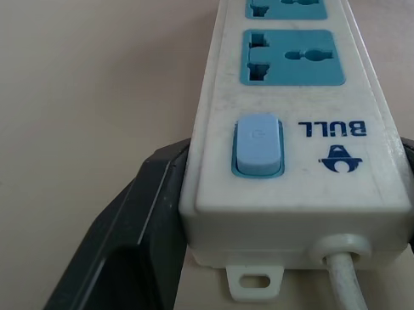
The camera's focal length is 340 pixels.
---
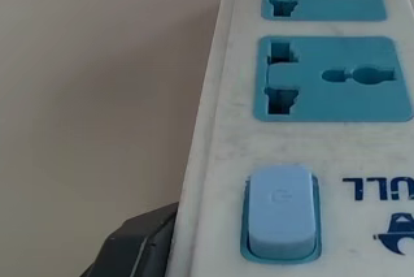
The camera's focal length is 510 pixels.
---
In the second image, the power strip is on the right.
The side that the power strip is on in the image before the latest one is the right.
